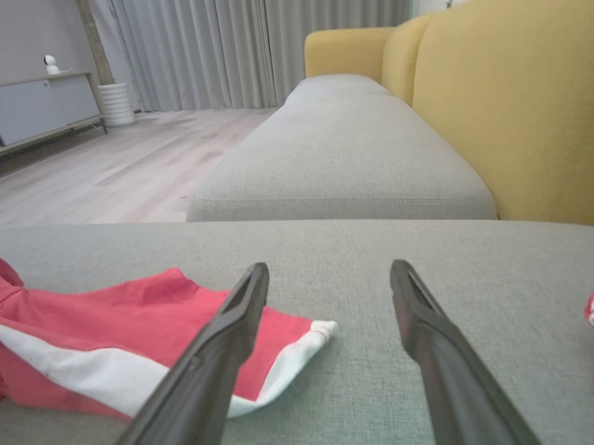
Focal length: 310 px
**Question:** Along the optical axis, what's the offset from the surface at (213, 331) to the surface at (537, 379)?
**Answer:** The surface at (537, 379) sits 0.074 m further back.

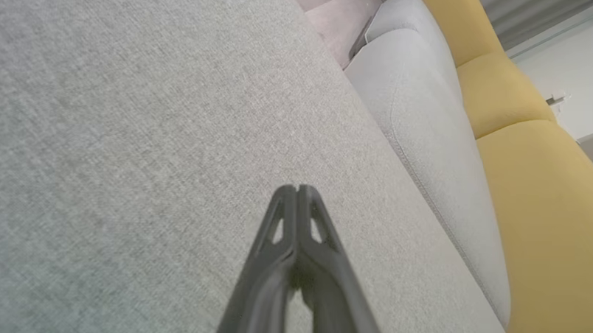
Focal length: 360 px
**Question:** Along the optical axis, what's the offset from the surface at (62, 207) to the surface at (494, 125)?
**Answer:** The surface at (494, 125) sits 1.549 m further back.

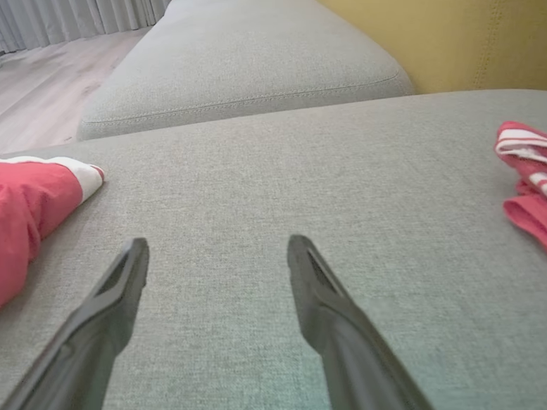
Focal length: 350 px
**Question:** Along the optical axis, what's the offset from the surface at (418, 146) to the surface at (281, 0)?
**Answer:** The surface at (281, 0) sits 0.720 m further back.

